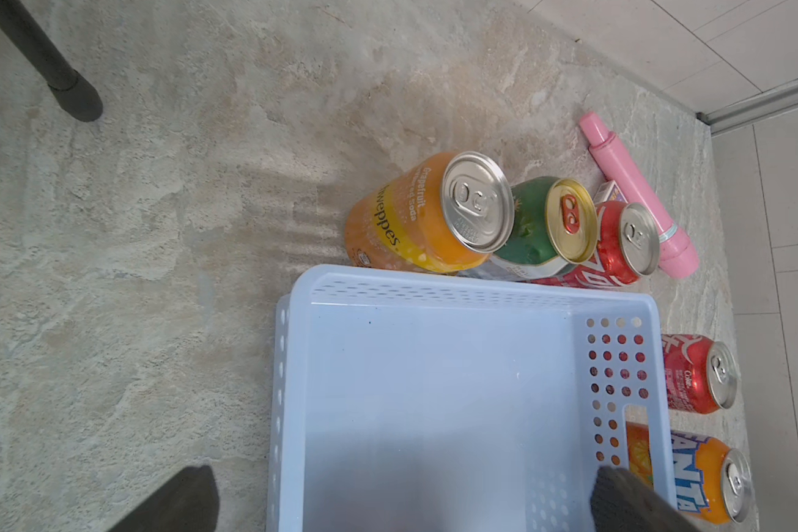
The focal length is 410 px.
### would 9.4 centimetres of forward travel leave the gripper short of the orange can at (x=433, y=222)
yep

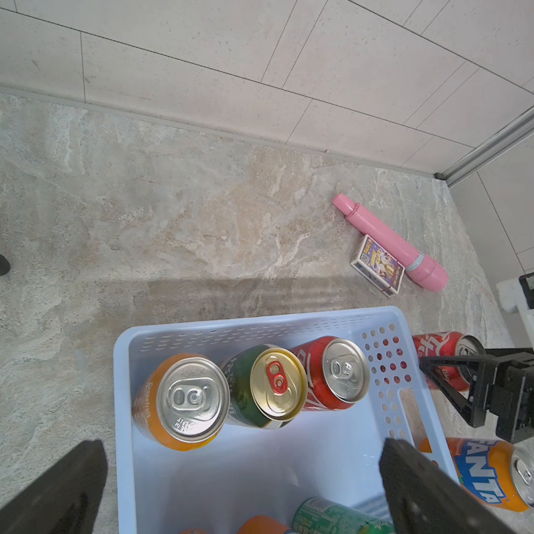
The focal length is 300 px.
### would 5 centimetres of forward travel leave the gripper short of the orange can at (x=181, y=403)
yep

